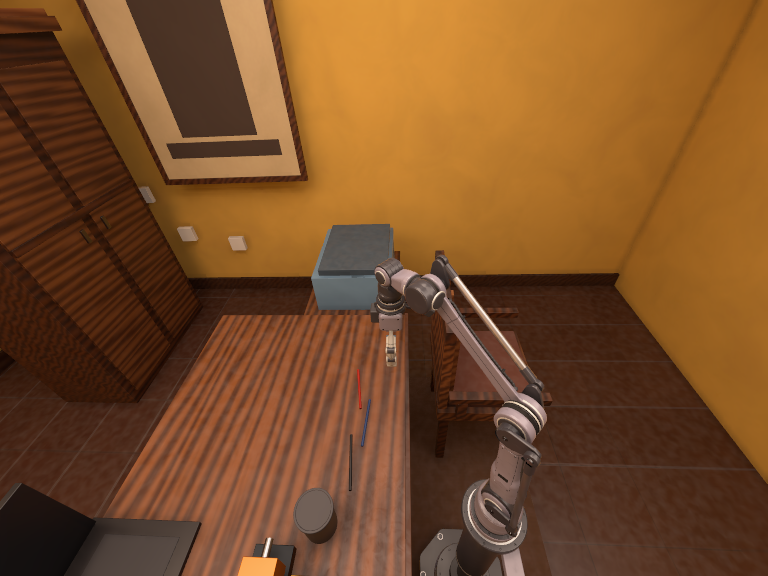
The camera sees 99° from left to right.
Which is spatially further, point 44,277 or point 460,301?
point 460,301

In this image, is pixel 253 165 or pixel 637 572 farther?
pixel 253 165

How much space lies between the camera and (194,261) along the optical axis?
2972 mm

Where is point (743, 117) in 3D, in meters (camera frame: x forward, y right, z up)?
(1.781, 1.945, 0.923)

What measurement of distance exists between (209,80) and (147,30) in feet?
1.15

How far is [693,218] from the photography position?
2.10 meters

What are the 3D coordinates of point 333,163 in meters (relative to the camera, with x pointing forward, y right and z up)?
(2.348, -0.360, 0.888)

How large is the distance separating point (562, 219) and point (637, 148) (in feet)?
2.02

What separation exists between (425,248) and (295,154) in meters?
1.24

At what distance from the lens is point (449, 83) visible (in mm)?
2003

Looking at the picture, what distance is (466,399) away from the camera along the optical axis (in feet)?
4.52

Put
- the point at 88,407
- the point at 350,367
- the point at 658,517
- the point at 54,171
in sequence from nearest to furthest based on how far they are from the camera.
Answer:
1. the point at 350,367
2. the point at 658,517
3. the point at 54,171
4. the point at 88,407

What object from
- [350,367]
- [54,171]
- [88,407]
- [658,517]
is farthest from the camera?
[88,407]

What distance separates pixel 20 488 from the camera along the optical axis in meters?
0.80

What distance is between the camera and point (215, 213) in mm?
2649

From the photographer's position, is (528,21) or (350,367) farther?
(528,21)

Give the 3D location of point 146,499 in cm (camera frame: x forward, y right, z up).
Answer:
(105.4, -76.0, -67.7)

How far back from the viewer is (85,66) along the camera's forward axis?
203.4cm

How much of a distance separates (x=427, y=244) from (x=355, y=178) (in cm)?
79.4

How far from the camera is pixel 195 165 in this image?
2.25 metres

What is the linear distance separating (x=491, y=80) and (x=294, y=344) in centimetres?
190.4

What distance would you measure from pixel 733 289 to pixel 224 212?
11.117 feet

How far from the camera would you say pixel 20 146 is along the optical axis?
5.057 feet
